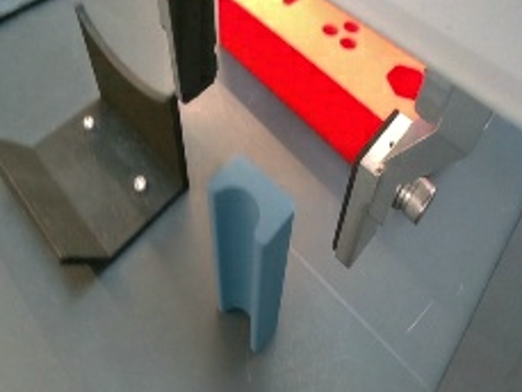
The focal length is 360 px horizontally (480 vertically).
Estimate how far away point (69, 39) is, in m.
0.384
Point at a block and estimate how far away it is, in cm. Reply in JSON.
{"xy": [245, 213], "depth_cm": 17.9}
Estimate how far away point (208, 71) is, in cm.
14.2
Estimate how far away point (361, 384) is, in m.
0.227
